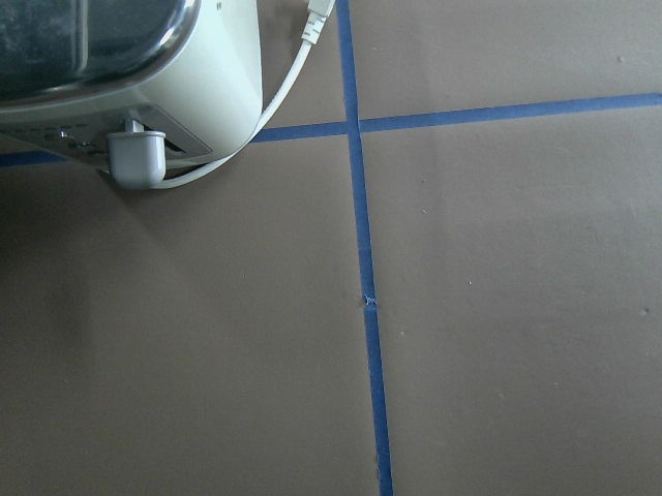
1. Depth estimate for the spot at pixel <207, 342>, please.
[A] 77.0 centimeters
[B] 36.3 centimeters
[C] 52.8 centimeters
[B] 36.3 centimeters
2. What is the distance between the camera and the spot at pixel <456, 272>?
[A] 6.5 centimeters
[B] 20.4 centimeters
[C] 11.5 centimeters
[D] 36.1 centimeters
[D] 36.1 centimeters
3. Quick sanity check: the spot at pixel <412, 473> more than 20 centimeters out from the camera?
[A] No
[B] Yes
[B] Yes
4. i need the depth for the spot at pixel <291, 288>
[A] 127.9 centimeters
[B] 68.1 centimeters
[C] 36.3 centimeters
[C] 36.3 centimeters
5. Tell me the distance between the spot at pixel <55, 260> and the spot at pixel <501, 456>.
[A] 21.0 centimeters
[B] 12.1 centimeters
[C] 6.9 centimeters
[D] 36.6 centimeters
[D] 36.6 centimeters
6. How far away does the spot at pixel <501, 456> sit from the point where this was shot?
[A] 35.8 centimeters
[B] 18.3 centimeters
[A] 35.8 centimeters
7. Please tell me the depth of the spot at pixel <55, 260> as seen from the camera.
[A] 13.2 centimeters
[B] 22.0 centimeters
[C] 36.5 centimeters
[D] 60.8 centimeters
[C] 36.5 centimeters
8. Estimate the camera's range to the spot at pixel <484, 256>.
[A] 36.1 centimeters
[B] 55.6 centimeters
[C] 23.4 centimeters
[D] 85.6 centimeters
[A] 36.1 centimeters
